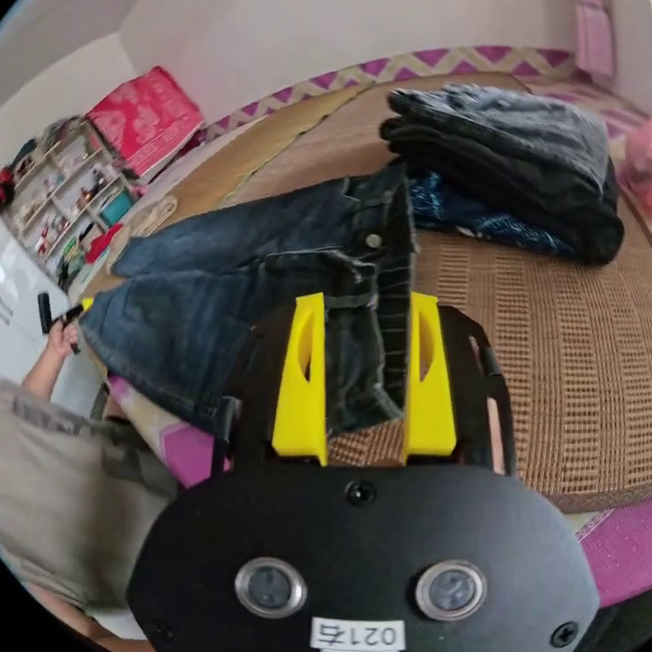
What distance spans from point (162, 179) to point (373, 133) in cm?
248.3

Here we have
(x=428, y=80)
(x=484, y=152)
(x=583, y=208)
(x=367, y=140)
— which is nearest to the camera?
(x=583, y=208)

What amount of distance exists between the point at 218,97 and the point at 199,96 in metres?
0.316

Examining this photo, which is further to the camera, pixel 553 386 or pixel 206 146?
pixel 206 146

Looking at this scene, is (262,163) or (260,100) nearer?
(262,163)

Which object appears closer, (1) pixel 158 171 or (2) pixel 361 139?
(2) pixel 361 139

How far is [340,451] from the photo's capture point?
24.0 cm

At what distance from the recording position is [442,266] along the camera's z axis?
30.8cm

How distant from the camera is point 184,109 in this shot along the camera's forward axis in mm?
1930

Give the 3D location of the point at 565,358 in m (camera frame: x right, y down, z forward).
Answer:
(0.228, 0.040, 0.176)

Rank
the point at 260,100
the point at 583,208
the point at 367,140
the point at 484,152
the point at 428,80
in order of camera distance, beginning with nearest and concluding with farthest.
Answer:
the point at 583,208
the point at 484,152
the point at 367,140
the point at 428,80
the point at 260,100

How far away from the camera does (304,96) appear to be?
1573 millimetres

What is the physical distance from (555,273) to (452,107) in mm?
331

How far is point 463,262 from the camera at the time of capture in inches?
11.66

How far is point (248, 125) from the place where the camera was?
1.798 metres

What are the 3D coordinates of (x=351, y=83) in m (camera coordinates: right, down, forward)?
(0.104, -1.767, 1.334)

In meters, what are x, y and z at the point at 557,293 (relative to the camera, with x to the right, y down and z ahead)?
(0.263, -0.030, 0.213)

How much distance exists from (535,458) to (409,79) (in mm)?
1968

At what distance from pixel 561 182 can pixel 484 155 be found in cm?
11.3

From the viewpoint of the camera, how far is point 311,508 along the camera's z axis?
0.048 meters

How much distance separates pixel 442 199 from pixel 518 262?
145 mm

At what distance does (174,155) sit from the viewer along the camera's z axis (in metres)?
2.115

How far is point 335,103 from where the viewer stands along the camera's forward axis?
42.85 inches
